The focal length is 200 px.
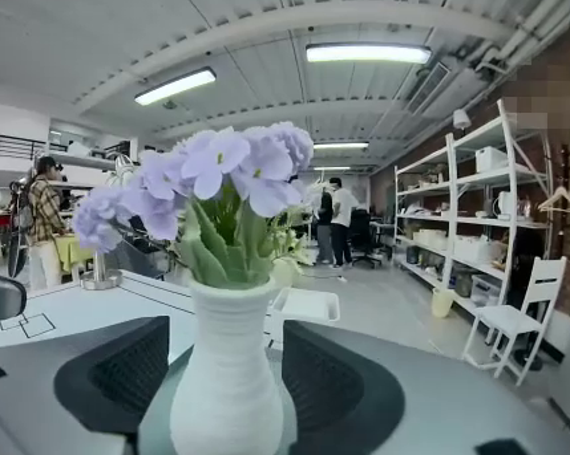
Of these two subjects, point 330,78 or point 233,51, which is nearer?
point 233,51

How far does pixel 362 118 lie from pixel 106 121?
4.857m

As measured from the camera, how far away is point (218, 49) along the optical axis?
1752 mm

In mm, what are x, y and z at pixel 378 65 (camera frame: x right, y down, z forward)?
(1292, -1993, 2166)

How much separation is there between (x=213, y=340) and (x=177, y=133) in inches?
179.77

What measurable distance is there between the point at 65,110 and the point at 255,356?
13.775ft

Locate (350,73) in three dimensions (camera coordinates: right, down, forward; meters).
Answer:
(0.980, -2.024, 2.383)

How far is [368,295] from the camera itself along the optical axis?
255.1 centimetres

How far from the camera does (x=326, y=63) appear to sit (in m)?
2.181

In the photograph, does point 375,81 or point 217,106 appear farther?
point 217,106

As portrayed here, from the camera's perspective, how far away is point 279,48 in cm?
187.8

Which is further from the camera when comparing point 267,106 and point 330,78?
point 267,106

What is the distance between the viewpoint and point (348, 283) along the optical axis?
2.966 meters

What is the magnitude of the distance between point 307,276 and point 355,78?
2952 mm

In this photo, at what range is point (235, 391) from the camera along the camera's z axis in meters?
0.115

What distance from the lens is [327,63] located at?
2.176 meters

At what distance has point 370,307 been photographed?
7.296ft

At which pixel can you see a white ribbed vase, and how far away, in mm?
[226, 403], 111 mm
